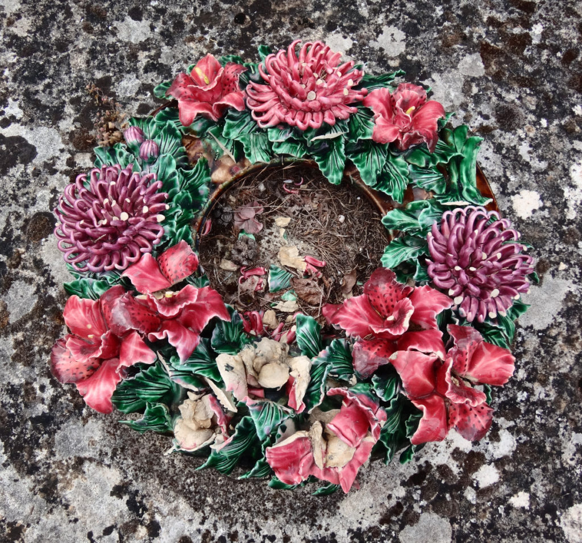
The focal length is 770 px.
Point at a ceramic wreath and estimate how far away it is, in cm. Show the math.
Pixel: (274, 354)
Edges: (57, 236), (518, 313)
Apparent size = √((518 - 57)² + (313 - 236)²) = 467 px
Actual size ≈ 37.5 cm
Distance from the camera = focal length · actual size / apparent size = 770 · 37.5 / 467 = 61.8 cm
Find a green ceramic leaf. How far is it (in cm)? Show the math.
Pixel: (146, 389)
Edges: (111, 400), (176, 383)
Apparent size = √((176 - 111)² + (400 - 383)²) = 67 px
Actual size ≈ 5.5 cm
Distance from the camera = focal length · actual size / apparent size = 770 · 5.5 / 67 = 63.2 cm
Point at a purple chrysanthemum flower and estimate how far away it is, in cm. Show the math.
Pixel: (478, 262)
Edges: (451, 211), (504, 314)
Apparent size = √((504 - 451)² + (314 - 211)²) = 116 px
Actual size ≈ 9.1 cm
Distance from the camera = focal length · actual size / apparent size = 770 · 9.1 / 116 = 60.4 cm
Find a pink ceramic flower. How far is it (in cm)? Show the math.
Pixel: (389, 320)
Edges: (328, 320), (451, 305)
Apparent size = √((451 - 328)² + (320 - 305)²) = 124 px
Actual size ≈ 9.6 cm
Distance from the camera = focal length · actual size / apparent size = 770 · 9.6 / 124 = 59.6 cm
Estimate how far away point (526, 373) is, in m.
0.726
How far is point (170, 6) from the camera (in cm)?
78.3
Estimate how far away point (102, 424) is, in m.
0.719
